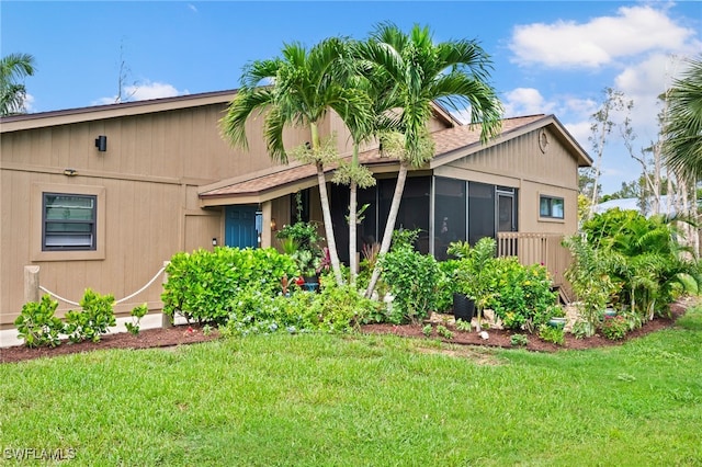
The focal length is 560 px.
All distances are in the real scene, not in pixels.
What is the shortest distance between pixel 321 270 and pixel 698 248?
65.6ft

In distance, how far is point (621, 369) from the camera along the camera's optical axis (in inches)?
233

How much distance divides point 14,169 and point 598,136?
3177cm

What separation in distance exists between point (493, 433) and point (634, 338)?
17.3ft

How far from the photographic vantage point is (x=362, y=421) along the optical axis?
404 centimetres

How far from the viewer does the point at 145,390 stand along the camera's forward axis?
4.57 metres

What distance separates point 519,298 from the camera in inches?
292

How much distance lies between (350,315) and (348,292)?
1.18 feet

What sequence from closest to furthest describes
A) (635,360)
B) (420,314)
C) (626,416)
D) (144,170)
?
(626,416) → (635,360) → (420,314) → (144,170)

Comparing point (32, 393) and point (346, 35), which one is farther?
point (346, 35)

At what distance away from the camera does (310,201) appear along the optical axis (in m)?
11.8

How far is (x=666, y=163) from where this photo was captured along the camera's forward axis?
32.2 ft

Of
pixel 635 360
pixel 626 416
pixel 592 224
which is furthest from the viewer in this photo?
pixel 592 224

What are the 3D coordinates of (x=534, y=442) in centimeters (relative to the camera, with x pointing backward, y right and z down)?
(-383, 125, 142)

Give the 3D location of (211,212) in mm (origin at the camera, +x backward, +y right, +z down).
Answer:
(-10602, -2638, -403)

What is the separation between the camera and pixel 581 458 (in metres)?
3.57

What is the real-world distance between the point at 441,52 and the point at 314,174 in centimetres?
322

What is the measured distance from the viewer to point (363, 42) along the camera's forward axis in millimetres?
8578

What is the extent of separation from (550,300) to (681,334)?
271cm

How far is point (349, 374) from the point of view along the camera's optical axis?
5.13 metres

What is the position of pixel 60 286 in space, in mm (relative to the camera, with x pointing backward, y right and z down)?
(-8609, -4445, 815)

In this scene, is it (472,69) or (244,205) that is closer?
(472,69)

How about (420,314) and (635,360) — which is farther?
(420,314)
